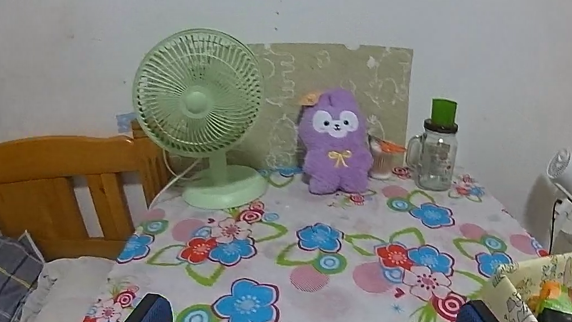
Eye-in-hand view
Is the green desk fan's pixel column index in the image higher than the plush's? no
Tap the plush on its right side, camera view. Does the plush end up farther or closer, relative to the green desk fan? closer
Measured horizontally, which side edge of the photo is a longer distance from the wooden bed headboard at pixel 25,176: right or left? right
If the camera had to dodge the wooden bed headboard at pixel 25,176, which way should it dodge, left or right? right
